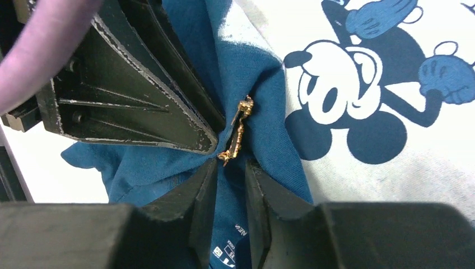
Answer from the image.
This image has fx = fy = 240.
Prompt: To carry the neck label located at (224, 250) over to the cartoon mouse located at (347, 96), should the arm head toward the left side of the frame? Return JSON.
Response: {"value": "no"}

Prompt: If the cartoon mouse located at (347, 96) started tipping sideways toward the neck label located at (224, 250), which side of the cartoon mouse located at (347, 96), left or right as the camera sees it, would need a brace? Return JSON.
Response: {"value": "left"}

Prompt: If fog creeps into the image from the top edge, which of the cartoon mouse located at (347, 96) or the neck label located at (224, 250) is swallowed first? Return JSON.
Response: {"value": "the cartoon mouse"}

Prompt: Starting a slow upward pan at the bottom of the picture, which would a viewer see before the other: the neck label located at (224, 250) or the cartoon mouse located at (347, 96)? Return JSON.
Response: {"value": "the neck label"}

